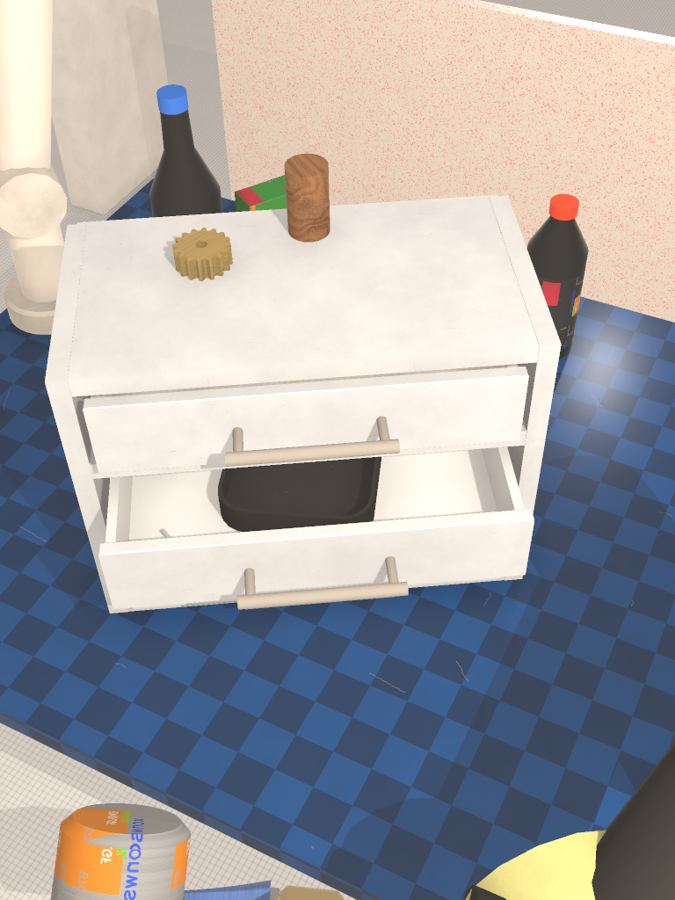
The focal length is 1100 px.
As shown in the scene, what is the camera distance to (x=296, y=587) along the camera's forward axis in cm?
89.4

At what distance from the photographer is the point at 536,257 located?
3.851 feet

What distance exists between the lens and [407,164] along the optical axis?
1.591m

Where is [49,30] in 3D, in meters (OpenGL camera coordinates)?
(-0.288, 0.421, -1.101)

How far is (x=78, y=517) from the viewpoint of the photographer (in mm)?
1108

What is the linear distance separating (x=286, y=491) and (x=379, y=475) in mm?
85

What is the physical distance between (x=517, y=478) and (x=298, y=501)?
192mm

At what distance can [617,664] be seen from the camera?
38.41 inches

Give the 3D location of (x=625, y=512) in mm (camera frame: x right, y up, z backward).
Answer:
(288, -63, -1099)

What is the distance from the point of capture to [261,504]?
0.963 meters

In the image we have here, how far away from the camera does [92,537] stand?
0.946 m

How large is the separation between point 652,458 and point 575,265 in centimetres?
21.9

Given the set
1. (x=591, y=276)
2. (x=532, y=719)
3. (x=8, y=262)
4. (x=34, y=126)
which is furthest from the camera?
(x=8, y=262)

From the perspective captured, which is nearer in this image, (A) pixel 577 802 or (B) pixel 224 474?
(A) pixel 577 802

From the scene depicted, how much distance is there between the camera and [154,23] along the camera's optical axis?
2.595 meters

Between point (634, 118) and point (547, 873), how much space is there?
104.9 centimetres

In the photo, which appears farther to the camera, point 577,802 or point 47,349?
point 47,349
